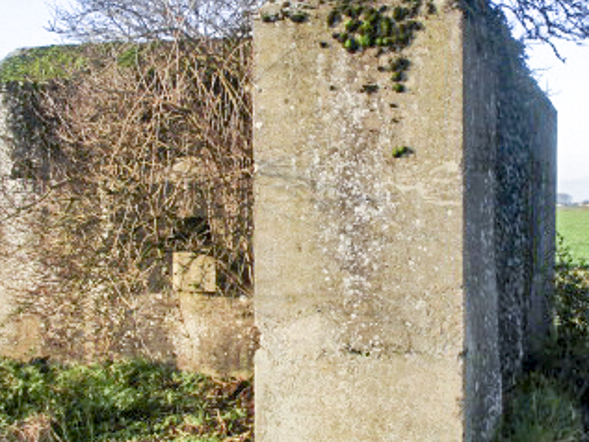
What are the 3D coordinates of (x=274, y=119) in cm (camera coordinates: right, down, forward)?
(-12, -58, 516)

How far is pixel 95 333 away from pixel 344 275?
342 centimetres

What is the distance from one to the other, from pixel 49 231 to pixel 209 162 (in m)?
1.80

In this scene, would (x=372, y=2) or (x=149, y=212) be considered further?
(x=149, y=212)

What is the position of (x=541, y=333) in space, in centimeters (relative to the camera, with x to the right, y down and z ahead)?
(254, 115, 910)

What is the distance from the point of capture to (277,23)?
16.9 ft

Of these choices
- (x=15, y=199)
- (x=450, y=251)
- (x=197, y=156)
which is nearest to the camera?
(x=450, y=251)

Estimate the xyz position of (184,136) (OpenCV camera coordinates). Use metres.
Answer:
(-0.80, -0.62, 6.60)

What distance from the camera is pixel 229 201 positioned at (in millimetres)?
6618

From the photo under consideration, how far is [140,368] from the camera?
24.3 feet

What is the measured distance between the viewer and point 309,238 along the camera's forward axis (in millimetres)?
5096

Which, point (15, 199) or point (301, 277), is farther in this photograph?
point (15, 199)

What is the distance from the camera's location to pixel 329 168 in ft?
16.6

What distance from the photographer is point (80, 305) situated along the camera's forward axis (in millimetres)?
7680

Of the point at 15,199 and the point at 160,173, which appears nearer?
the point at 160,173

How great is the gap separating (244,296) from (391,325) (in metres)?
2.38

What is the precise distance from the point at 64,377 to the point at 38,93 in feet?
8.25

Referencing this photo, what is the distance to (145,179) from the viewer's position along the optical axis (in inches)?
267

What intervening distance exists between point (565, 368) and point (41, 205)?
493 centimetres

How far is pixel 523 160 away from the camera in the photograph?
26.5 feet

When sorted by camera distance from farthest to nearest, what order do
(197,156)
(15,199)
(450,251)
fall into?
(15,199) > (197,156) > (450,251)

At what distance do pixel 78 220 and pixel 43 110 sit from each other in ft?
3.99

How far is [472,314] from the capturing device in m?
5.03
